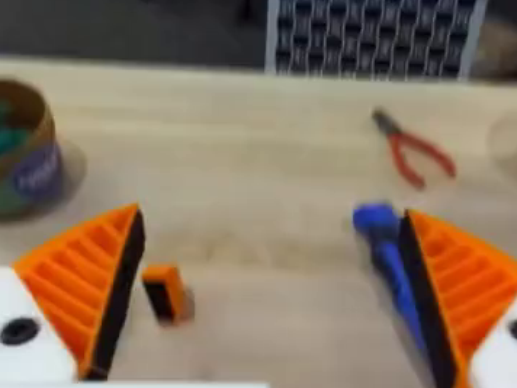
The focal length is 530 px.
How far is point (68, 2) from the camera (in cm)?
265.8
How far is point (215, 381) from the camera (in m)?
0.45
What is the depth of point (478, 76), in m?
2.15
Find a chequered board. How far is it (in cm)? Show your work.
Pixel: (372, 25)
Edges: (267, 19), (479, 33)
Size in the image = sqrt((479 - 267)^2 + (33 - 19)^2) = 212 px
Physical size ≈ 62.9 cm
Depth = focal length * physical size / size in the image = 530 * 62.9 / 212 = 157.2 cm
